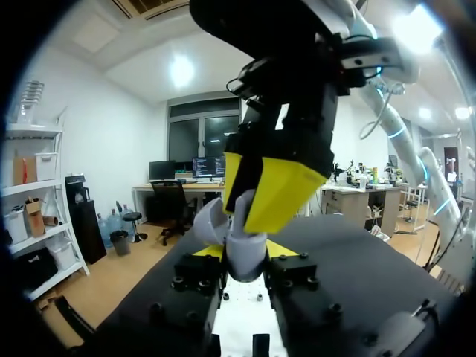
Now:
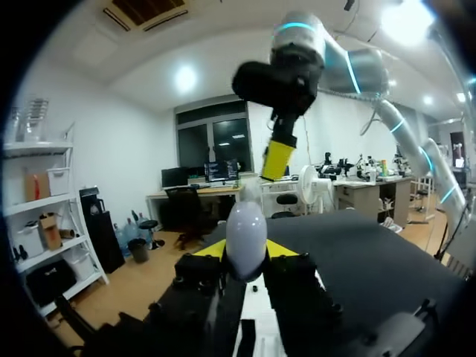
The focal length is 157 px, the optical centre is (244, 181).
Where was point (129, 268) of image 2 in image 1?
[110, 260]
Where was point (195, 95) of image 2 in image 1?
[190, 89]
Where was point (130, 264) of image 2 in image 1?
[111, 256]
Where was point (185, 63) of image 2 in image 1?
[184, 56]
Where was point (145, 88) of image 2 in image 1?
[140, 78]
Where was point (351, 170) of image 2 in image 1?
[341, 176]
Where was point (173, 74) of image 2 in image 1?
[170, 66]
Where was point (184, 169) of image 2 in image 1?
[172, 163]
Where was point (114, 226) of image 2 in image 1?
[98, 216]
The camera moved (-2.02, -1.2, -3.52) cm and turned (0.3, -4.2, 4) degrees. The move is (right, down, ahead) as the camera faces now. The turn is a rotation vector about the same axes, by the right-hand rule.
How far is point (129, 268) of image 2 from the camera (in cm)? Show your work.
Same point in image 1: (110, 260)
Lens distortion: too large to triangulate
Depth by eye ≈ 127.1 cm
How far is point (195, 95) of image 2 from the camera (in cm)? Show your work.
Same point in image 1: (190, 89)
Lens distortion: too large to triangulate
Depth by eye ≈ 255.5 cm
